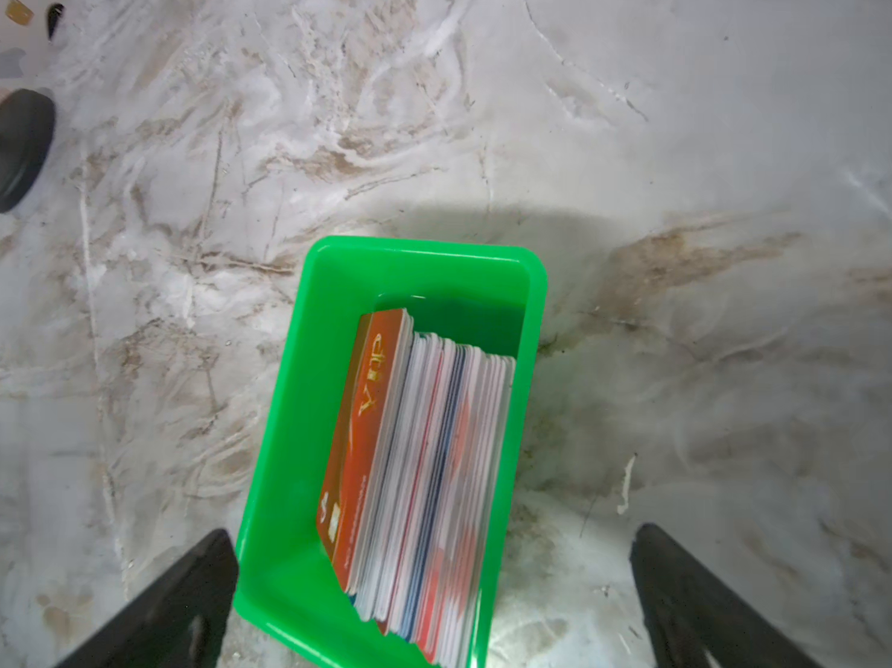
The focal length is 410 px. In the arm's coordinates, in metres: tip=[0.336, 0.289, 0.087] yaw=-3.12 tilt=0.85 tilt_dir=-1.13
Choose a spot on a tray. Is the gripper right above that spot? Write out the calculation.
Tray: at (416, 254)
Where the gripper would land: (478, 529)
Gap right in the image ≈ -0.017 m
Gap up in the image ≈ 0.082 m
Image right, in the arm's axes = (cos(yaw), sin(yaw)) = (cos(-3.12), sin(-3.12)) = (-1.000, -0.022)
Image up, in the arm's axes = (-sin(yaw), cos(yaw)) = (0.022, -1.000)
Move = gap right × image right + gap up × image up = -0.017 × (-1.000, -0.022) + 0.082 × (0.022, -1.000) = (0.019, -0.082) m
New position = tip + move = (0.336, 0.289) + (0.019, -0.082) = (0.355, 0.207) m
Distance to move = √(0.019² + (-0.082)²) = 0.084 m
Lined up (within 0.02 m)? 0.084 ≥ 0.02, so no
